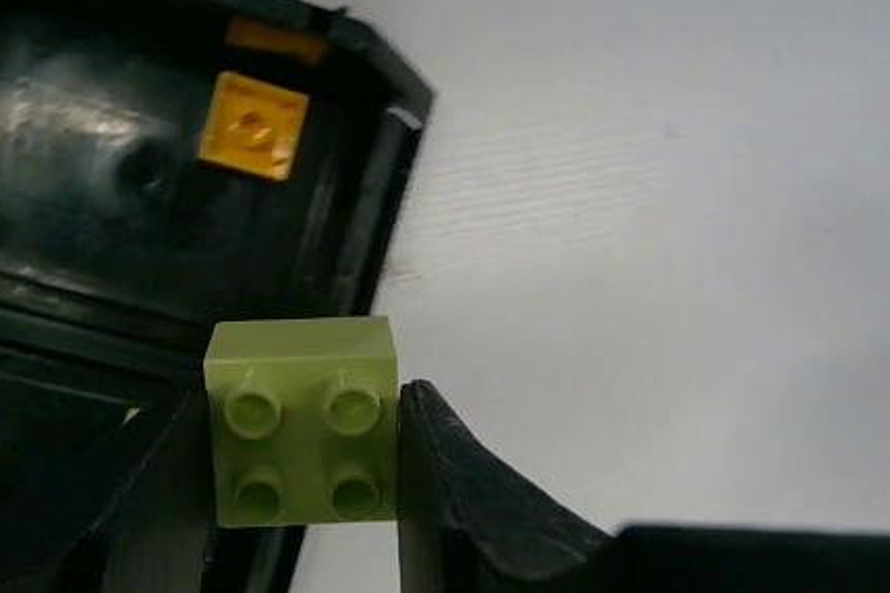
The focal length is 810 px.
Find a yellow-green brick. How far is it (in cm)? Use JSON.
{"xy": [303, 392], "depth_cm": 13.1}
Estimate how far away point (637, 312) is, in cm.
36.1
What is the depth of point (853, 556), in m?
0.034
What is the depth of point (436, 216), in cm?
33.7
